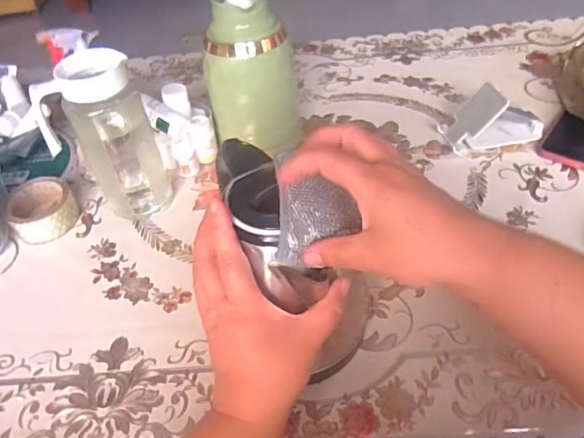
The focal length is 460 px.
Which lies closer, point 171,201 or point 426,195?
point 426,195

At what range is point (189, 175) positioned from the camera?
0.67m

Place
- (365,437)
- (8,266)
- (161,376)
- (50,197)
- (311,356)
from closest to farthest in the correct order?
1. (311,356)
2. (365,437)
3. (161,376)
4. (8,266)
5. (50,197)

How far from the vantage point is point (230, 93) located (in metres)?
0.64

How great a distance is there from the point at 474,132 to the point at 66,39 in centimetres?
58.6

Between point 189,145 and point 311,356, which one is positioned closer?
point 311,356

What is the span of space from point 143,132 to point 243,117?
6.25 inches

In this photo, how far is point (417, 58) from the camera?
0.88 metres

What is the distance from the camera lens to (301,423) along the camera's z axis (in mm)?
419

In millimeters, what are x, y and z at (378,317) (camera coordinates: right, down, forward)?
(92, 104, 491)

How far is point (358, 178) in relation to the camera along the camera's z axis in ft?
0.98

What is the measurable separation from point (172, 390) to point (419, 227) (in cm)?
30.3

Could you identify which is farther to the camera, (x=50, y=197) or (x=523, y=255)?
(x=50, y=197)

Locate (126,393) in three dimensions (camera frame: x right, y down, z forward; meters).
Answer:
(-0.161, 0.170, 0.447)

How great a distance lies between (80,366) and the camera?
1.553 ft

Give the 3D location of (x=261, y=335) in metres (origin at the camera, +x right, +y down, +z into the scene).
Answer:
(-0.022, 0.084, 0.332)

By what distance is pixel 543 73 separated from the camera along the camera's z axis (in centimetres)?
79.7

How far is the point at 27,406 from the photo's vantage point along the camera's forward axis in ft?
1.46

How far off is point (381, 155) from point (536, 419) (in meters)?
0.29

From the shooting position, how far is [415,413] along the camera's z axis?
416 mm

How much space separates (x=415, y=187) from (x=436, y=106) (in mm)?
534

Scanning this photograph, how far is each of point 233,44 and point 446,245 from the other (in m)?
0.44

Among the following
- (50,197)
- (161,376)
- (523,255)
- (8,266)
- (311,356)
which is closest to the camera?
(523,255)
